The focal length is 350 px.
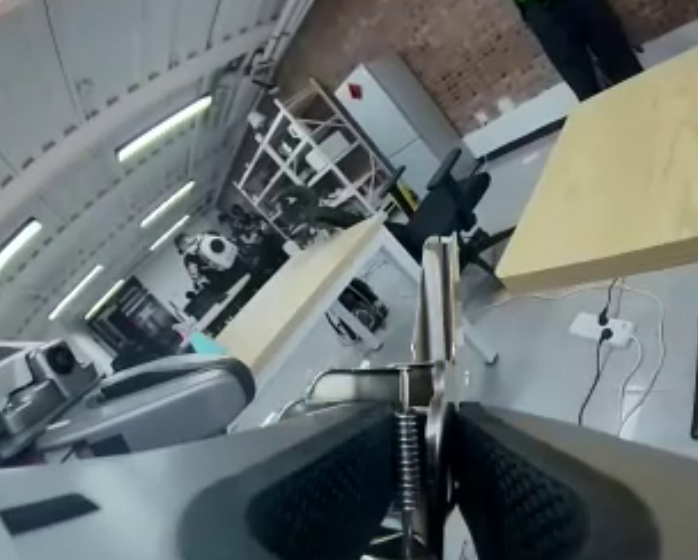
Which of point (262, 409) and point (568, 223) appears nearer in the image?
point (568, 223)

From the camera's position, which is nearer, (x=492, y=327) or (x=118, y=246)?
(x=492, y=327)

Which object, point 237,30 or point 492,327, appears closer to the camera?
point 492,327

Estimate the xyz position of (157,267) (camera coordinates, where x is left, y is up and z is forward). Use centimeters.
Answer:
(319.4, 14.7, 567.1)

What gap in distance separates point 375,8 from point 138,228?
4.927 m

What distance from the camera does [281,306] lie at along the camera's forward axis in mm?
1174

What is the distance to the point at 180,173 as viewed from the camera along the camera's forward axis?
555.1cm

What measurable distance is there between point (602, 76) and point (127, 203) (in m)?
6.038

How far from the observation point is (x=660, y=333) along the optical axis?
820 mm

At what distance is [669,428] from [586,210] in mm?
761

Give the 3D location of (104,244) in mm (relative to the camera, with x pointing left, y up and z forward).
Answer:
(3996, 466, 5306)

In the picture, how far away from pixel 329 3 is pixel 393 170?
2082 mm

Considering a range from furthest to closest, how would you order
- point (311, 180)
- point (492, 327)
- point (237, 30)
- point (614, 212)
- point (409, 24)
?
point (311, 180) > point (237, 30) > point (409, 24) > point (492, 327) > point (614, 212)

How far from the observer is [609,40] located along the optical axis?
1.108m

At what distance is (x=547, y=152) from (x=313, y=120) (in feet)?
9.670

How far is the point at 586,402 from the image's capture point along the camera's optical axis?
35.57 inches

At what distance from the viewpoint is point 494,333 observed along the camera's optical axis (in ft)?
4.770

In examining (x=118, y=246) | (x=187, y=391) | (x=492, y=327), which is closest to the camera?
(x=187, y=391)

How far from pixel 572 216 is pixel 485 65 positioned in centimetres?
294.1

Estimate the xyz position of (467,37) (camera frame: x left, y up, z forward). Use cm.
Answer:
(-95.9, 211.3, 245.7)

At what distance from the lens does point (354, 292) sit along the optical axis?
7.578 feet

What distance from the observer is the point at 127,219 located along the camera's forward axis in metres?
5.315

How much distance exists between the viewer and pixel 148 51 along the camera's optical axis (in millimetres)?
2670
